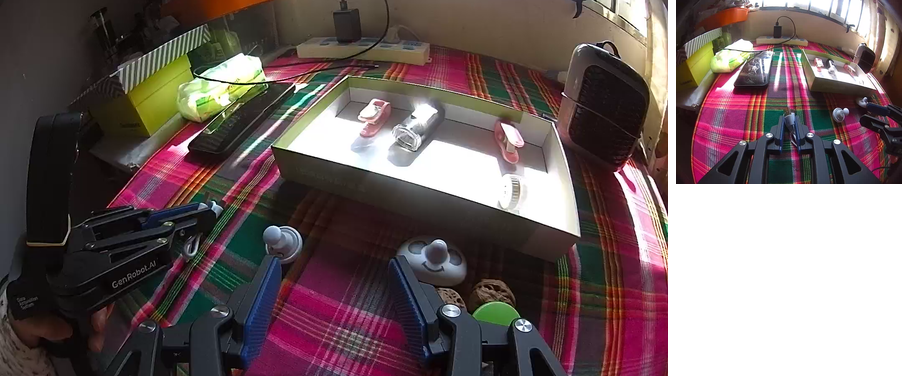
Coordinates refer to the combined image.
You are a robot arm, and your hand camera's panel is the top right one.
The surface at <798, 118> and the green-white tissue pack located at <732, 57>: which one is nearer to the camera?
the surface at <798, 118>
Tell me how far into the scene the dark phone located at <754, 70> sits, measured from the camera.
approximately 18.3 centimetres
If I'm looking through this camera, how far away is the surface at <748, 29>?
approximately 37.4 centimetres
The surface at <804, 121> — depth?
approximately 13.2 centimetres
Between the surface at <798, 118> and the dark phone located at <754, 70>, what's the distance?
approximately 14.5 centimetres
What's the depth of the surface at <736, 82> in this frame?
approximately 15.6 centimetres
